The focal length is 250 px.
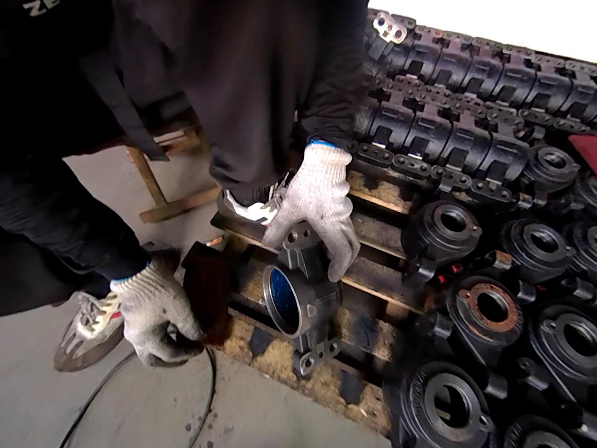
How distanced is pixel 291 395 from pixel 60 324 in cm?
53.1

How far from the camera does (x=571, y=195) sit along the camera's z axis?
0.50 metres

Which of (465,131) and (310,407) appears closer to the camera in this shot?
(310,407)

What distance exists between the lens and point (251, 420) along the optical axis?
17.96 inches

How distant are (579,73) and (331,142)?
2.907 ft

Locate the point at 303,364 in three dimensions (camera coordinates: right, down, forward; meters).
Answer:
(0.007, 0.212, 0.377)

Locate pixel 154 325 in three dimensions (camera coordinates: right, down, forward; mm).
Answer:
(-189, 133, 331)

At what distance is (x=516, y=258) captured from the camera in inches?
17.36

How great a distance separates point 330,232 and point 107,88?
32.1 cm

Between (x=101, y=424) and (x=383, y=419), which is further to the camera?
(x=101, y=424)

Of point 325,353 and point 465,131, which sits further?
point 465,131

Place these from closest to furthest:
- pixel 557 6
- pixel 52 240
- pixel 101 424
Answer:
pixel 52 240
pixel 101 424
pixel 557 6

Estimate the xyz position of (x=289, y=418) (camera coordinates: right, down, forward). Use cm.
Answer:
(-1.7, 35.8, 46.0)

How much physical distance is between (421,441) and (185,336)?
0.34 metres

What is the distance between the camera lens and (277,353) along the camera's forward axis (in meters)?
0.42

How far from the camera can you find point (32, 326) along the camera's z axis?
53.1cm

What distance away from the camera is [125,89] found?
0.30 metres

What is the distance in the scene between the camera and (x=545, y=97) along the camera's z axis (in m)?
0.68

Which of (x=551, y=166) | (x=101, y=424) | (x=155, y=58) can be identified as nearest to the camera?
(x=155, y=58)

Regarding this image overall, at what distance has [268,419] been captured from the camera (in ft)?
1.51

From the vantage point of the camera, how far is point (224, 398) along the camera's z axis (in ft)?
1.54

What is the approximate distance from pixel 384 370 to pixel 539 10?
1454 millimetres

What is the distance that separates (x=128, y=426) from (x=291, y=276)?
0.41 meters
